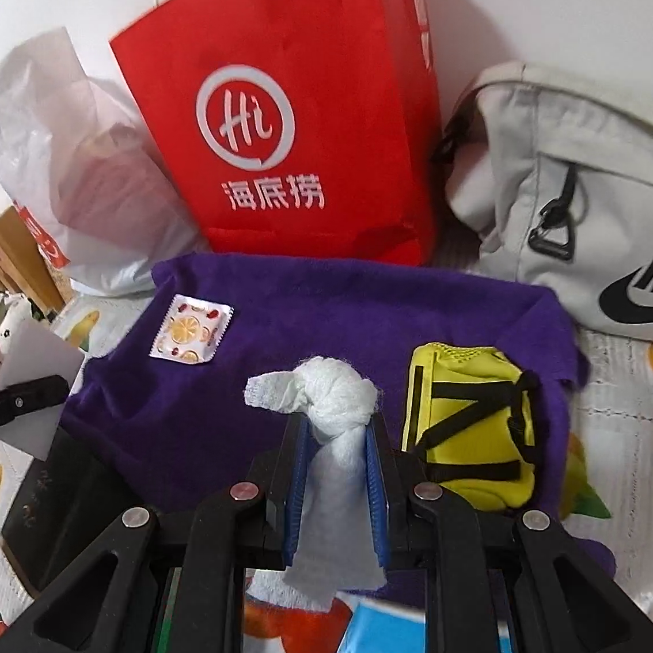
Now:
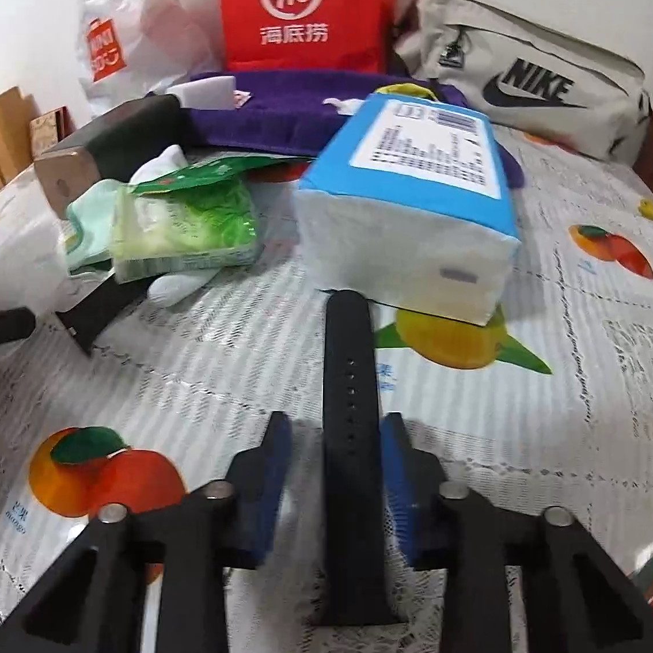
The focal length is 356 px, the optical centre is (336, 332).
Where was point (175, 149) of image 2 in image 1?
hidden
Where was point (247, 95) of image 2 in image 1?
[226, 315]
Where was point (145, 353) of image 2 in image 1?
out of view
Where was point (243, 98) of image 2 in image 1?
[221, 325]
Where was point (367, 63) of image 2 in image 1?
[402, 240]
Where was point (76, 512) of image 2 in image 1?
out of view
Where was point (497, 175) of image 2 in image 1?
out of view
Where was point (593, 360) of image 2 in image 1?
out of view
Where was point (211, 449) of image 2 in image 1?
out of view
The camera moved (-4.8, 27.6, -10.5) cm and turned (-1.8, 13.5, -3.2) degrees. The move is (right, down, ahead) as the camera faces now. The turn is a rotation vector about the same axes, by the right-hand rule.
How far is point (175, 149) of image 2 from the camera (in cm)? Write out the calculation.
Same point in image 1: hidden, so can't triangulate
Estimated depth ~ 21.4 cm
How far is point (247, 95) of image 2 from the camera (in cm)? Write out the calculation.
Same point in image 1: (226, 315)
Lens distortion: too large to triangulate
Estimated depth ~ 37.6 cm
